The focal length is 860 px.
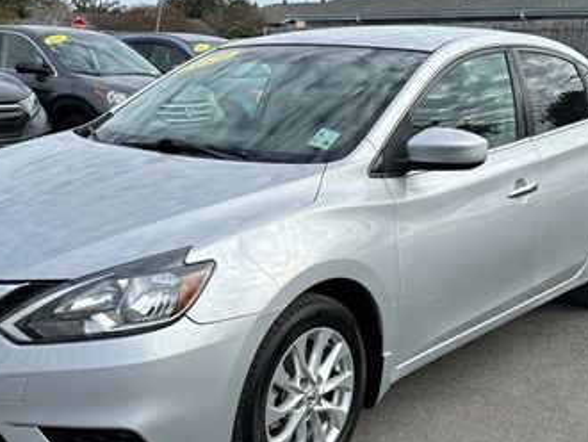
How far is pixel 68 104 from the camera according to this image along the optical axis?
8782 millimetres

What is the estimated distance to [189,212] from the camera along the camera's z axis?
2.77 metres

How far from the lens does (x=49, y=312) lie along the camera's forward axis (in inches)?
96.6

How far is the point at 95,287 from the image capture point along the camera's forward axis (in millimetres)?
2472

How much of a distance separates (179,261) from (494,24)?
29.8 meters

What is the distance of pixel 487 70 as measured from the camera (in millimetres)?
4055

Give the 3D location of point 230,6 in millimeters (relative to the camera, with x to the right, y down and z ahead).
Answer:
(-5473, -18441, 74114)

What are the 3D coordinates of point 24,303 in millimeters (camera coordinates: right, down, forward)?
(-791, 243, 2470)

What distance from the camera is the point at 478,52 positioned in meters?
4.01

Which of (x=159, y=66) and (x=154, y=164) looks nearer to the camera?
(x=154, y=164)

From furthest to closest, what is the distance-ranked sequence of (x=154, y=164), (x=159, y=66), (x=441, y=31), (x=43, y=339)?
(x=159, y=66)
(x=441, y=31)
(x=154, y=164)
(x=43, y=339)

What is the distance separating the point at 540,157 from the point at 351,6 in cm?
3654

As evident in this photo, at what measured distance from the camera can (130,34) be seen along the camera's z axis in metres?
13.2

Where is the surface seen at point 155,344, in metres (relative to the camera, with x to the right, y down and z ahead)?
(-0.40, 0.36, 2.45)

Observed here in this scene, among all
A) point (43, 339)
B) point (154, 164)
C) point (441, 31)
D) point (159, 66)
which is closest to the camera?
point (43, 339)

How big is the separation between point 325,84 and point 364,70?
0.59ft

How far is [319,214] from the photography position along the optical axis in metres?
2.95

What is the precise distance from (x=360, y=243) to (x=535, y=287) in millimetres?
1558

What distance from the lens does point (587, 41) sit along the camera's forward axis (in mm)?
25203

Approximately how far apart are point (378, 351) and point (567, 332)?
1.97m

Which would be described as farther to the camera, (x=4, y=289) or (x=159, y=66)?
(x=159, y=66)

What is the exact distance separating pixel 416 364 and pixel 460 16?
106 feet

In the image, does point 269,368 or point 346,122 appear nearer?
point 269,368
